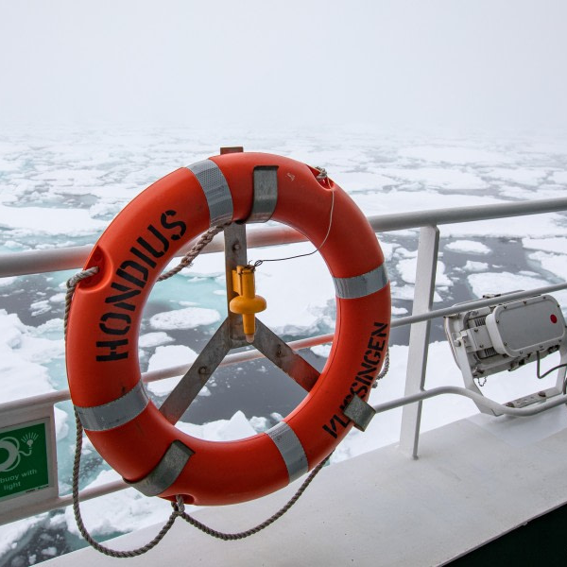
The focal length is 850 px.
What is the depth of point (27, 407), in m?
1.747
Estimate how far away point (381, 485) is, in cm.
238.0
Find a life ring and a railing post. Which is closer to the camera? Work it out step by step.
Life ring: pixel (131, 288), depth ≈ 165.0 cm
Railing post: pixel (419, 337), depth ≈ 237.8 cm
Comparison: 165.0 < 237.8
Closer: life ring
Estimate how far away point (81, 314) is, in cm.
163.4
